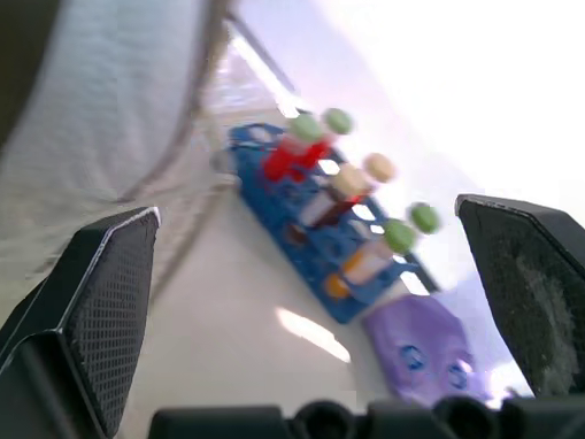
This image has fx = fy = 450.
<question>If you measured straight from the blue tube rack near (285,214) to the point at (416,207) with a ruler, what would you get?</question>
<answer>140 mm</answer>
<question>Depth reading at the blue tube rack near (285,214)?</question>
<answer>494 mm</answer>
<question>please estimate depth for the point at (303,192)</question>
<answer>501 mm</answer>
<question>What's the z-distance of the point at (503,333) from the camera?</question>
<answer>88 mm</answer>
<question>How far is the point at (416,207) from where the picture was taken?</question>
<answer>488 mm</answer>
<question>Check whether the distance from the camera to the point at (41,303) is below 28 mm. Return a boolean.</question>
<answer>false</answer>
